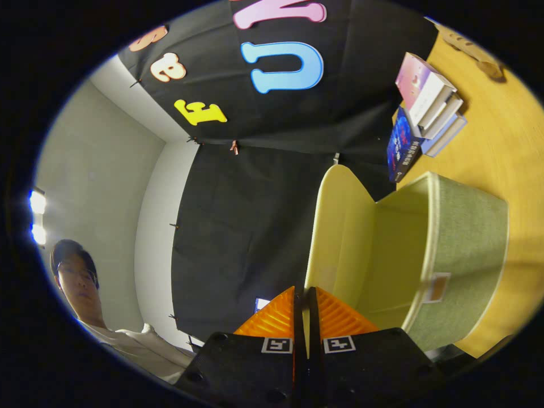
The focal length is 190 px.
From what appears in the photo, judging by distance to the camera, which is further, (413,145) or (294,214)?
(294,214)

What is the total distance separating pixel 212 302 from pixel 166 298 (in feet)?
2.926

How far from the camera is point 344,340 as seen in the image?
0.054 m

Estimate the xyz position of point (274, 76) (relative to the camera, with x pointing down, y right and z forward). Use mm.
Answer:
(-601, -24, 592)

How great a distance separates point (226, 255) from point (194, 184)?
70.0 centimetres

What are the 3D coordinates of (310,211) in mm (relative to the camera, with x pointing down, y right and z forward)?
(49, 218, 1033)

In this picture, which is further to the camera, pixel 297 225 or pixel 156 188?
pixel 156 188

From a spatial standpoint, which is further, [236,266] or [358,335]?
[236,266]

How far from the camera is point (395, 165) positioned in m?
0.479

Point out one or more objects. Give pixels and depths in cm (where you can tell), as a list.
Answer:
- yellow wooden table [527, 153]
- green fabric storage box [465, 243]
- person [74, 277]
- small label [438, 286]: 10.5 cm

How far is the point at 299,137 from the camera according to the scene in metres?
1.041

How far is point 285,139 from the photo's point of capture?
1099 millimetres

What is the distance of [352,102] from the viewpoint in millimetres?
652

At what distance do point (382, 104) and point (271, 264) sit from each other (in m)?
1.128

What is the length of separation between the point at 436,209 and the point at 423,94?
30.6cm

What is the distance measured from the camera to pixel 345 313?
0.085 m

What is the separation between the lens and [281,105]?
799 mm

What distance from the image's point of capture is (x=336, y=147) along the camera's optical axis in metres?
0.991
